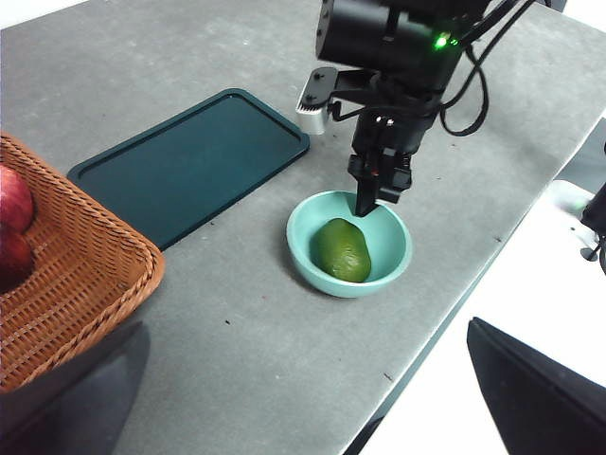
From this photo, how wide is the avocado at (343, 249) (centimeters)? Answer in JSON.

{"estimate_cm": 5.1}

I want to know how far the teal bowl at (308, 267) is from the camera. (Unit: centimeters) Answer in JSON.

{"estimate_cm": 40.8}

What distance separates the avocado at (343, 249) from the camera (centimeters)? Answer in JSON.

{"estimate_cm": 42.3}

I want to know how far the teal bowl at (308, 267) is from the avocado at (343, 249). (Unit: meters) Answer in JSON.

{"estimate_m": 0.041}

